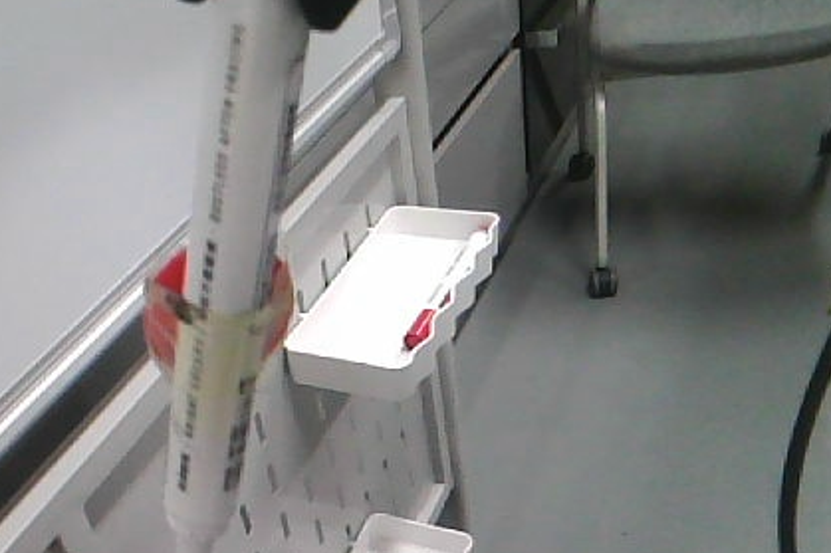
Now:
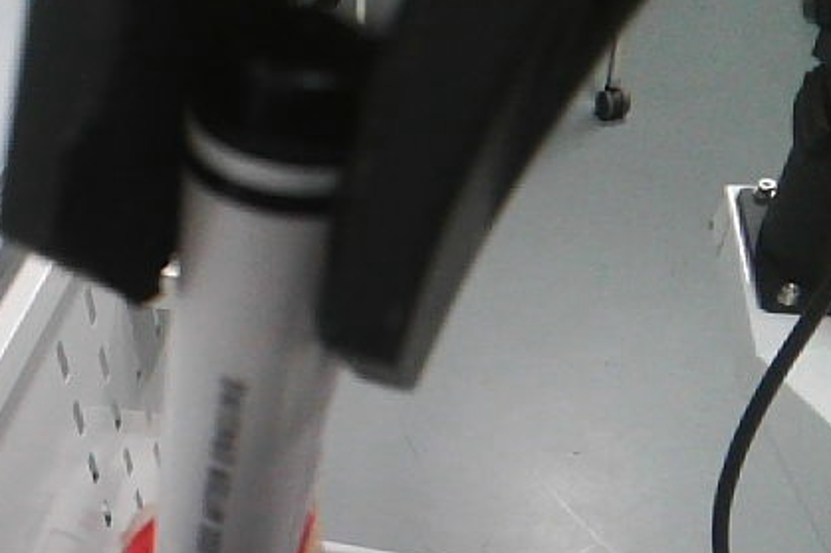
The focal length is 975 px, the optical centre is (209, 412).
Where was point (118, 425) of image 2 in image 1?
[276, 488]
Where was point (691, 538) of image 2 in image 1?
out of view
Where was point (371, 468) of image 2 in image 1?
out of view
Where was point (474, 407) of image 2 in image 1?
out of view
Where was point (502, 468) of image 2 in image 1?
out of view
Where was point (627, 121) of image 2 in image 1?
out of view
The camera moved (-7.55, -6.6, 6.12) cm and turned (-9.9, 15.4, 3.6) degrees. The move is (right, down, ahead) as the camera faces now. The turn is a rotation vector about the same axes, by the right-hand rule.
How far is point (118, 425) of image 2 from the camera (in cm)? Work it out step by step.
Same point in image 1: (276, 488)
Lens distortion: small
With the camera's turn undone = (276, 488) rotated by (9.9, -15.4, -3.6) degrees = (10, 322)
Disparity in x = 10 - 118 = -108 px
Pixels from centre = 10 - 209 = -199 px
Depth = (focal length * move right - pixels from centre * move ahead) / disparity = (975 * (-7.55) - (-199) * 6.12) / (-108) = (-7361.25 - (-1217.88)) / (-108) = -6143.37 / (-108) = 56.9 cm
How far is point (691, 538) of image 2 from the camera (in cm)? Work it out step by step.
Same point in image 1: out of view, so can't triangulate
Estimated depth: about 121.2 cm
